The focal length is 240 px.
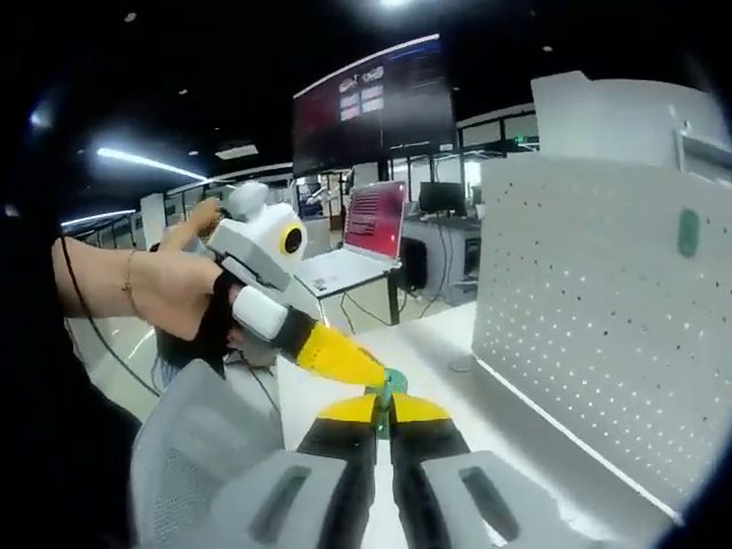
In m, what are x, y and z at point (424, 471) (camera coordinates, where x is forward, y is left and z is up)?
(0.049, -0.012, -0.051)

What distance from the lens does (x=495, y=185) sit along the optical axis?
0.320 meters

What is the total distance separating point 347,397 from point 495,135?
4.236m

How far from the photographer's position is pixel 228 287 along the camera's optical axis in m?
0.145

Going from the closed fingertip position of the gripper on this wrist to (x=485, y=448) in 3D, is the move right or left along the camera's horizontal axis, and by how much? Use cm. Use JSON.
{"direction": "right", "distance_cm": 13.6}

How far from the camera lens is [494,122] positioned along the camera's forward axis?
3.025 metres

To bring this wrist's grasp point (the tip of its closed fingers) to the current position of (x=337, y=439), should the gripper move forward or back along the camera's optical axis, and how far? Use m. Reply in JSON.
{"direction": "back", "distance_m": 0.063}

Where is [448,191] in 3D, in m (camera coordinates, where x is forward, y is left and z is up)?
(2.755, -0.844, 1.101)

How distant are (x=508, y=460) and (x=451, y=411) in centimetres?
13.0

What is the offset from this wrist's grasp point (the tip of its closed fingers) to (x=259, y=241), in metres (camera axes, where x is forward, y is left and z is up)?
(0.035, 0.102, 0.085)

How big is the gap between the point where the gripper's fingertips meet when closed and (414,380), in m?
0.318

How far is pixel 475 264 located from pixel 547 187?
2.378 metres

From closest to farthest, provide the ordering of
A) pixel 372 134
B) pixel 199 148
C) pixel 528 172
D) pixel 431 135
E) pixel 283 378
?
pixel 528 172
pixel 283 378
pixel 431 135
pixel 372 134
pixel 199 148

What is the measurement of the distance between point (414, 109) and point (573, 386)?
0.642 meters

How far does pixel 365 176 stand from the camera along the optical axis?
3706 millimetres

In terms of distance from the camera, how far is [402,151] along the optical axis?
1.797 feet

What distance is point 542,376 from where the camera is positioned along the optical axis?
285 mm

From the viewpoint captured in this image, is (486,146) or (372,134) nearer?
(372,134)

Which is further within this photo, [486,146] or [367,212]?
[486,146]

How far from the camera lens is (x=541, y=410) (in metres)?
0.286

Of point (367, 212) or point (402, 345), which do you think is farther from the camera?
point (367, 212)

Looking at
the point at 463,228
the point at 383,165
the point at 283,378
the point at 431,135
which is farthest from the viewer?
the point at 463,228

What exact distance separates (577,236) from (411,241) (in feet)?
7.894

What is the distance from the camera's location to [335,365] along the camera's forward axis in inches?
5.21

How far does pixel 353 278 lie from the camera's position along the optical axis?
649mm

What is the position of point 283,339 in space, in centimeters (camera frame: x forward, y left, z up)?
(13.2, 5.7, -3.4)

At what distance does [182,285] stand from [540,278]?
39.5 centimetres
